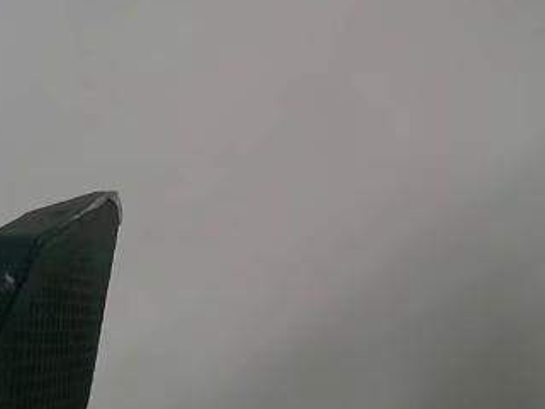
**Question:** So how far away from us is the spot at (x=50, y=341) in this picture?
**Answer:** 0.075 meters.

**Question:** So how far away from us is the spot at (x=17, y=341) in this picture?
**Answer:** 0.068 meters.

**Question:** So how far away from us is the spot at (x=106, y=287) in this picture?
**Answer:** 0.098 meters.

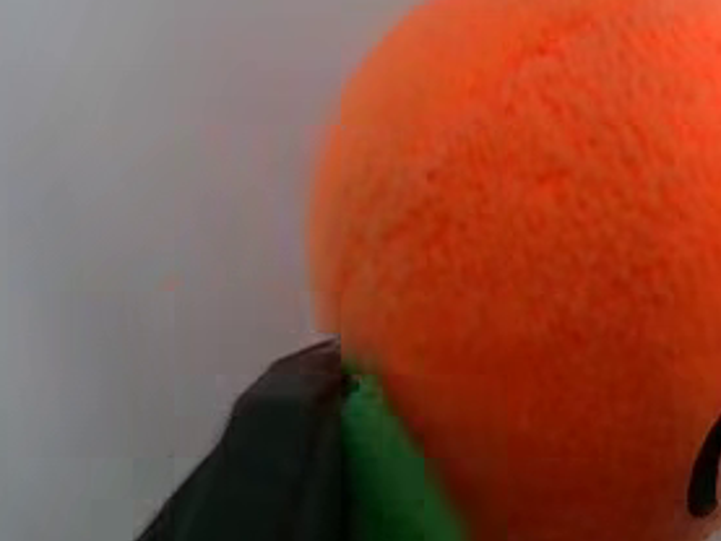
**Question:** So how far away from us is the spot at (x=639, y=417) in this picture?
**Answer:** 0.078 meters.

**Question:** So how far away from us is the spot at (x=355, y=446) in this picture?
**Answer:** 0.081 meters.

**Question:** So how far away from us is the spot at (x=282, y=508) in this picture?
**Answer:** 0.069 meters.

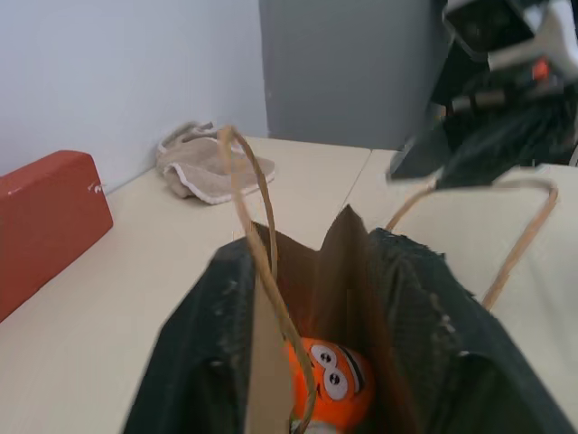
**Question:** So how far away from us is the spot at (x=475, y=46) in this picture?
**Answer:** 0.210 meters.

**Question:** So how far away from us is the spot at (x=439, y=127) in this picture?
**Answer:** 0.232 meters.

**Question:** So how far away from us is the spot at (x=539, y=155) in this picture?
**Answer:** 0.207 meters.

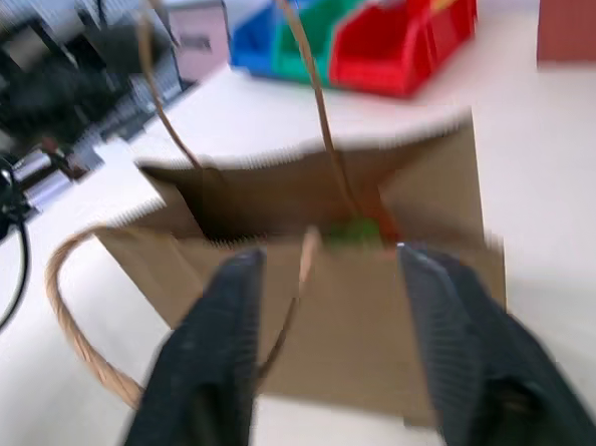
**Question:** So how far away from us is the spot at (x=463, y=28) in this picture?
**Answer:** 0.485 meters.

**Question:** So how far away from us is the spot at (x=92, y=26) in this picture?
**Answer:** 0.196 meters.

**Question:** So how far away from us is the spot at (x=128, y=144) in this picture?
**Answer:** 0.696 meters.

